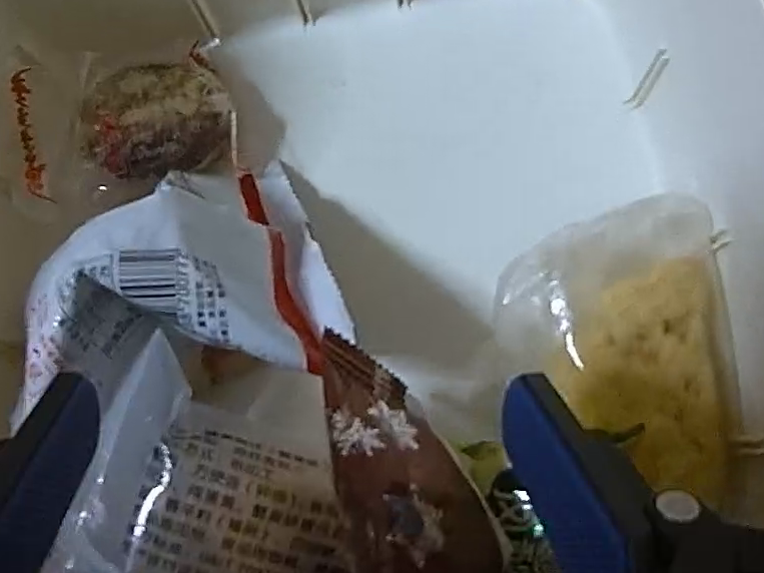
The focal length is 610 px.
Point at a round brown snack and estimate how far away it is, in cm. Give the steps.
Position in the image: (151, 116)
Opposite edges: (81, 136), (228, 104)
Span in pixels = √((228 - 81)² + (136 - 104)²) = 150 px
Actual span ≈ 5.2 cm
Distance = focal length × actual span / span in pixels = 610 × 5.2 / 150 = 21.1 cm
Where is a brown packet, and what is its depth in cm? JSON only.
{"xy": [417, 527], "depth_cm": 10.3}
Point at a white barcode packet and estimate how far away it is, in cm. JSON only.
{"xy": [159, 276], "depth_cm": 14.4}
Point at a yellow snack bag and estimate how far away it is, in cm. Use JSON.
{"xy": [659, 359], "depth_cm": 14.2}
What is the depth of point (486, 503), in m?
0.123
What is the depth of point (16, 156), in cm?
19.3
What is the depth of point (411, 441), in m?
0.121
